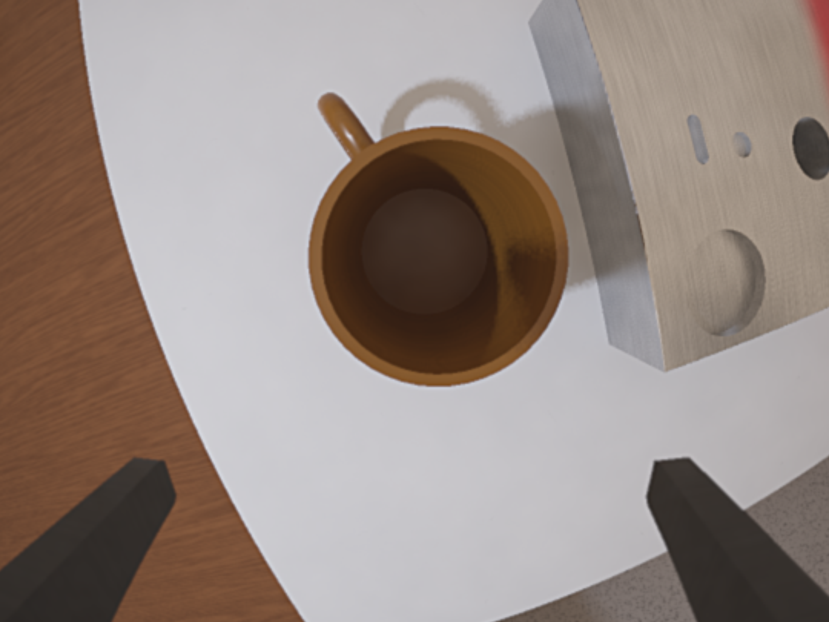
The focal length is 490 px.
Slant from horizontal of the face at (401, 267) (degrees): 0
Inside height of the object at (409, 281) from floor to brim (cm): 9
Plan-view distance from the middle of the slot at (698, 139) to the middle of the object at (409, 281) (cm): 13
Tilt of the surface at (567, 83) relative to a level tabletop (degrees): 90
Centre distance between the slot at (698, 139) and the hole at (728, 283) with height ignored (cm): 7
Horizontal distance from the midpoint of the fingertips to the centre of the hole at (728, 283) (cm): 16
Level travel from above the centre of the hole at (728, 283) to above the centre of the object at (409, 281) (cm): 14
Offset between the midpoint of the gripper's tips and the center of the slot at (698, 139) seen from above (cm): 17
